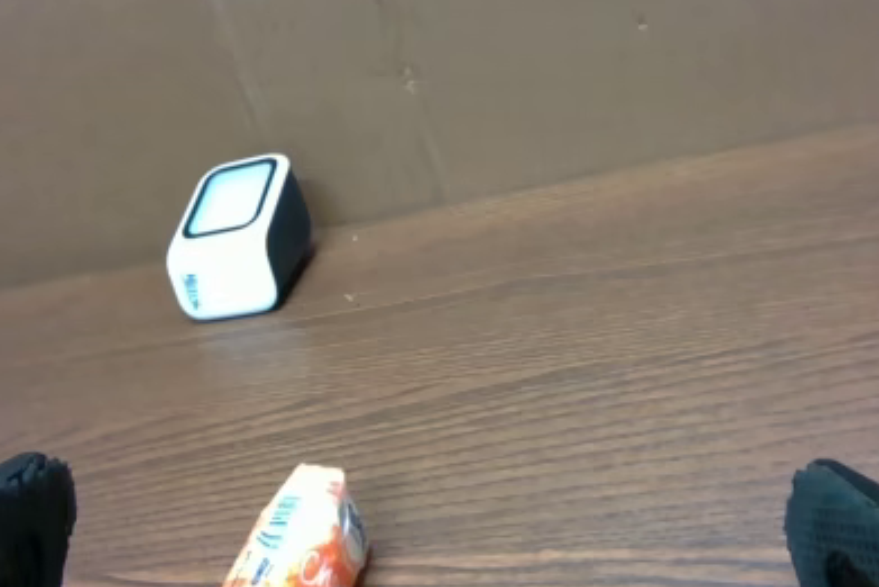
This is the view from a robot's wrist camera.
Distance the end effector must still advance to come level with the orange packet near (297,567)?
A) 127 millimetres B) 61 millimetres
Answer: A)
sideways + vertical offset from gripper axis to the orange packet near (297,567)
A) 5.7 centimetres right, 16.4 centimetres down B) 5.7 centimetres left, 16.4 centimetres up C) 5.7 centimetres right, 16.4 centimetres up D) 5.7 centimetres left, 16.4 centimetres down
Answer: D)
